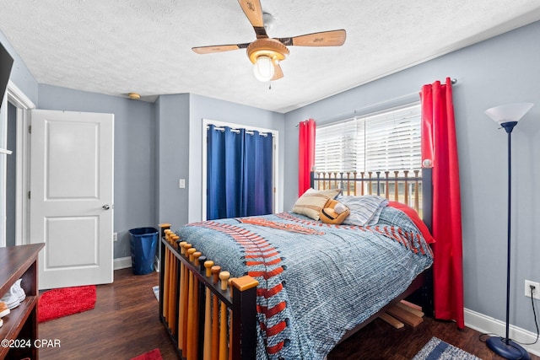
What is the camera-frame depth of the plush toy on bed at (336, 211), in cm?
227.7
